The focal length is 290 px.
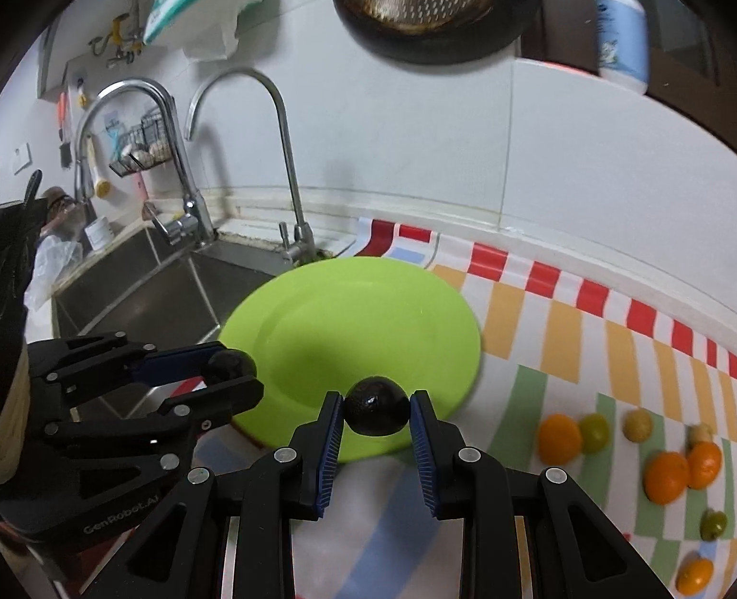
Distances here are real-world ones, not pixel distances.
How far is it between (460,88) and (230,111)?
1.281 ft

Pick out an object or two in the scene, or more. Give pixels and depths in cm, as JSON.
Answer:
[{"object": "striped bench cloth", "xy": [564, 336], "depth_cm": 23.4}]

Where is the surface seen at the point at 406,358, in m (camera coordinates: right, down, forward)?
(0.030, 0.045, 0.223)

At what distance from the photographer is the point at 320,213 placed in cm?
43.1

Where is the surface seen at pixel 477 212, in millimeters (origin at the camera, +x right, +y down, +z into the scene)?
(128, -104, 321)

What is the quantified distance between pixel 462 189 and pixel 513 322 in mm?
164

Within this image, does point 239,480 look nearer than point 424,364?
Yes

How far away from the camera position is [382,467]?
0.162m

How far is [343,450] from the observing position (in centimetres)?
15.8

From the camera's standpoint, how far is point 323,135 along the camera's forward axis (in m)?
0.361

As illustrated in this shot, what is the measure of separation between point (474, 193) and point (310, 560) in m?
0.368

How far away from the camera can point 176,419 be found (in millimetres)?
92

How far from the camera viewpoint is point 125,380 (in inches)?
4.47

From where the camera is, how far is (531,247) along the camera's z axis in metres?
0.293

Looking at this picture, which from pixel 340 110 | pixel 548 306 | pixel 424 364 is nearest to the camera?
pixel 424 364

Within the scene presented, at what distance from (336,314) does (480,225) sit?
0.642ft

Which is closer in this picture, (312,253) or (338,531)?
(338,531)

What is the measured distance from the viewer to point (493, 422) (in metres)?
0.178
